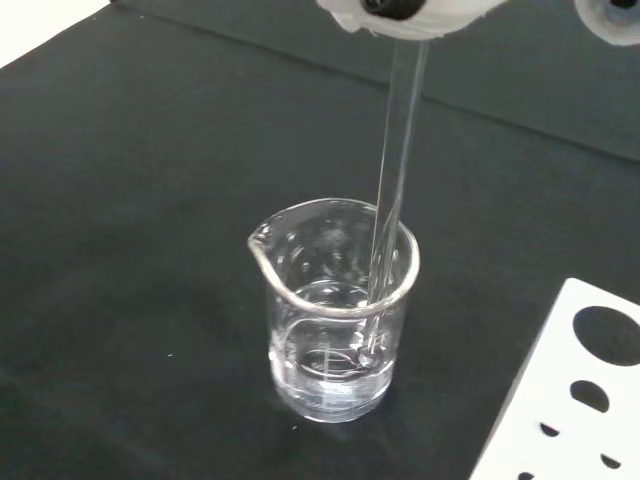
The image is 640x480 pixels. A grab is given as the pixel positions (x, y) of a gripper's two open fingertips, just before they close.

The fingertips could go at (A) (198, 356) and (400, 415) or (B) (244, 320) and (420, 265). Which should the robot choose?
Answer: B

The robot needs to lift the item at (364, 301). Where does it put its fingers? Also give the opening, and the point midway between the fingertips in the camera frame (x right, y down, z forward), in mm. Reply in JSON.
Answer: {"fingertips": [[233, 281], [427, 295]], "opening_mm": 90, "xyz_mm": [3, 22, 283]}

